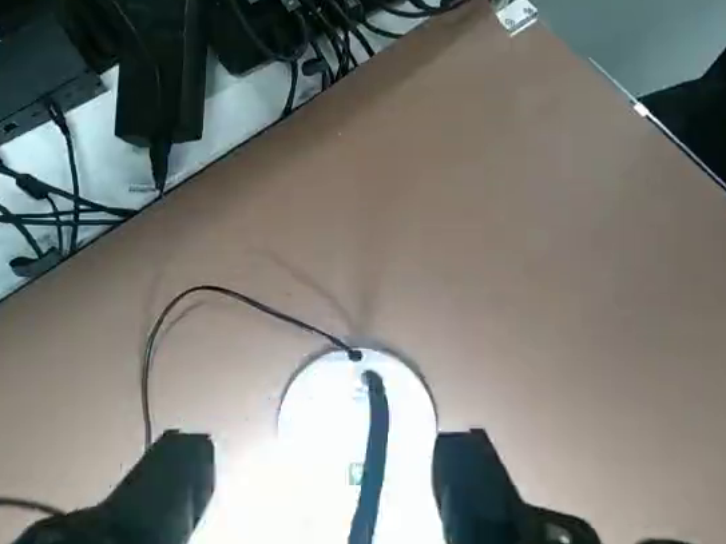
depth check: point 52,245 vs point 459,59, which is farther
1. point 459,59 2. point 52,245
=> 1.
